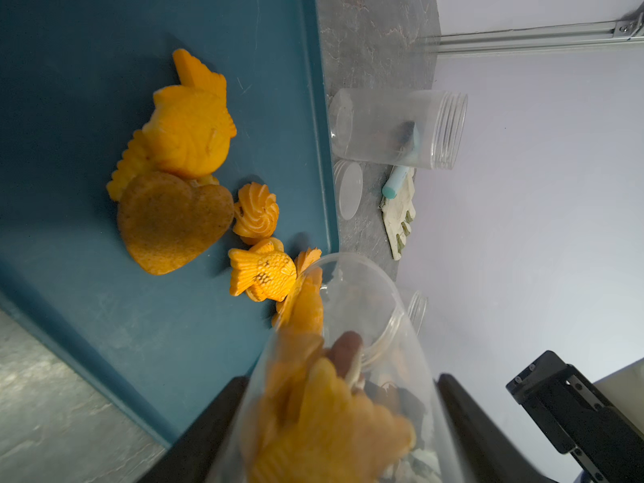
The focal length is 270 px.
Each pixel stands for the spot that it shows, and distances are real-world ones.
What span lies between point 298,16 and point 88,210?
0.179m

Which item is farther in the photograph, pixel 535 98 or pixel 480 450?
pixel 535 98

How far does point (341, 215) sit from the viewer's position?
0.303 metres

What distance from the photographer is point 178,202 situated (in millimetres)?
120

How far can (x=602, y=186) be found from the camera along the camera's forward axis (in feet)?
1.878

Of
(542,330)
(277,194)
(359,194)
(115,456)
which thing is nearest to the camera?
(115,456)

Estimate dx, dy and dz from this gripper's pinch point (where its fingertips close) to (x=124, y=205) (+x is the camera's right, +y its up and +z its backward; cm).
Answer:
(-8.2, 6.2, -1.4)

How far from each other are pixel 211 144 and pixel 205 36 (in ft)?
0.193

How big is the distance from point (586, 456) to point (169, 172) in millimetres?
394

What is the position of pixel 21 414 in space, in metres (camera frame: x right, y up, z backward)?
(-0.118, -0.063, -0.114)

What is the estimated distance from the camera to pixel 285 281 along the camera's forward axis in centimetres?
20.5

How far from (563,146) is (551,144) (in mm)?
24

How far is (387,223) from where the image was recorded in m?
0.514

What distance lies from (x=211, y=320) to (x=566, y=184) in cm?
78.8

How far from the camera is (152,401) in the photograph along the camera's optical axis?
0.523 feet

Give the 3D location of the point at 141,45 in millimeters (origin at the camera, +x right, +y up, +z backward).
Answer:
(-77, 79, -119)

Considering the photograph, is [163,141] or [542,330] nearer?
[163,141]

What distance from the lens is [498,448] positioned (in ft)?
0.203

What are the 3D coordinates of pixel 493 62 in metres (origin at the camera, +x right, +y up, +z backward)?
(0.422, 0.412, -0.639)

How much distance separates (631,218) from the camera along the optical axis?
0.556 m

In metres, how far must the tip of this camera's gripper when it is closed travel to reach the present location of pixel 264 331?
0.156

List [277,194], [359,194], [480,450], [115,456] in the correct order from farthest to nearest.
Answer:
[359,194] → [277,194] → [115,456] → [480,450]

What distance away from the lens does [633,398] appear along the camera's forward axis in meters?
0.227

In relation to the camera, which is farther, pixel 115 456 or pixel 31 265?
pixel 115 456

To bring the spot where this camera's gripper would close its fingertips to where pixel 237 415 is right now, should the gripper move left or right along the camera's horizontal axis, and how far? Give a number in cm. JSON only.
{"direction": "left", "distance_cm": 2.8}

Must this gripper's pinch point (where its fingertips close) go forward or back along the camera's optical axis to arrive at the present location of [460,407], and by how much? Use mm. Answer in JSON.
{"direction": "back", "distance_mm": 20}
